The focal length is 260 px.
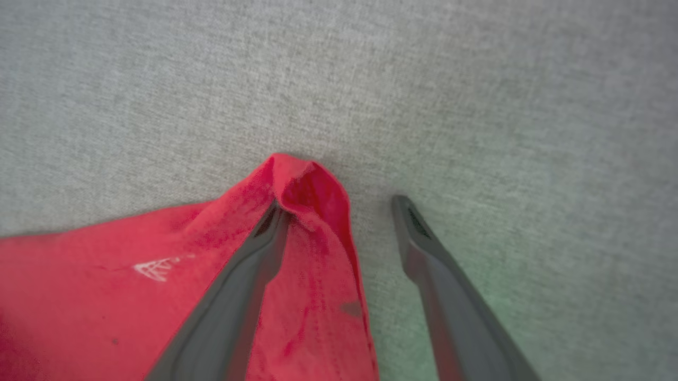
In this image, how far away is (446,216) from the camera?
0.090 meters

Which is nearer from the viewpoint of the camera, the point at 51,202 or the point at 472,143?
the point at 472,143

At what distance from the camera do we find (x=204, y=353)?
55 mm

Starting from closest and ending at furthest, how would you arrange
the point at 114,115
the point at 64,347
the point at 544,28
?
the point at 544,28
the point at 114,115
the point at 64,347

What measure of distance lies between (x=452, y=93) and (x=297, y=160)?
2.21 inches

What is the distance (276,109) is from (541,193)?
0.311 feet

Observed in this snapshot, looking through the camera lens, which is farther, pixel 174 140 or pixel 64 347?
pixel 64 347

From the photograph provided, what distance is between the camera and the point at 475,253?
0.091 metres

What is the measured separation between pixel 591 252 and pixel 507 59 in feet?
0.241

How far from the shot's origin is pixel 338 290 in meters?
0.101

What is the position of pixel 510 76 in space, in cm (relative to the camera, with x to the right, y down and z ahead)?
(5.5, -3.5, 8.1)

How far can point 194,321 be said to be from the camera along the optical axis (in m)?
0.059

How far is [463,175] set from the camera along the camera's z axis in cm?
8.7

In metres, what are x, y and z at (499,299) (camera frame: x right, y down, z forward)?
(0.060, 0.041, 0.094)

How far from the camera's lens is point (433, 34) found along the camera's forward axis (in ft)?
0.266

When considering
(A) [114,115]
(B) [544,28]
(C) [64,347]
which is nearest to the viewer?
(B) [544,28]

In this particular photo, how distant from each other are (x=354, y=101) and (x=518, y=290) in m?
0.090

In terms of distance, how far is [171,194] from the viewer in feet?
0.332

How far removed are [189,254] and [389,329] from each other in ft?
0.283

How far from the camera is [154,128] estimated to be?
0.319 feet

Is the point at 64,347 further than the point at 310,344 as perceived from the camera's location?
Yes

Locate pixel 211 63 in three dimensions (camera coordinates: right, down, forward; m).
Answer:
(-0.045, -0.044, 0.090)

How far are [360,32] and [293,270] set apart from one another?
89 mm
